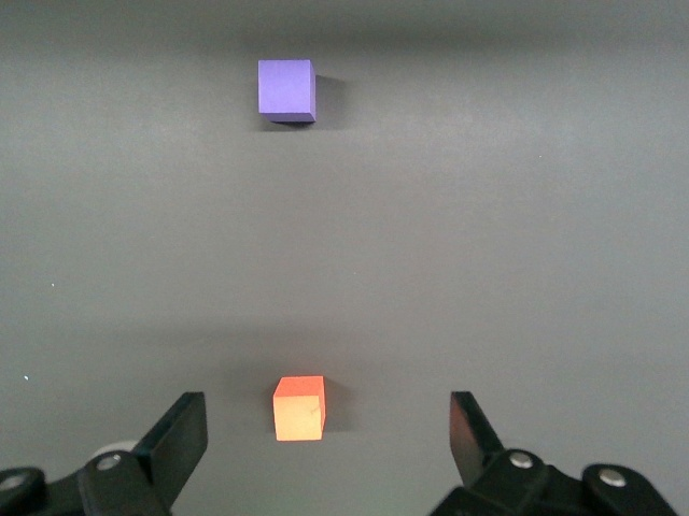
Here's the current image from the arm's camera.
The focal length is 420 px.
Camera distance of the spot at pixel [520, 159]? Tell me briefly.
The camera is 21.4in from the spot at pixel [520, 159].
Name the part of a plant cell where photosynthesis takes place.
The chloroplast
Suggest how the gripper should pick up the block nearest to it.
Centre the jaws, then grip opposite sides gently
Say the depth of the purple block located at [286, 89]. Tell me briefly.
About 19.1in.
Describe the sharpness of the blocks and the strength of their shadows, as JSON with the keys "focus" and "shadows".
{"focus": "sharp", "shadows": "soft"}
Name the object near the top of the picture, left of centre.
A purple block
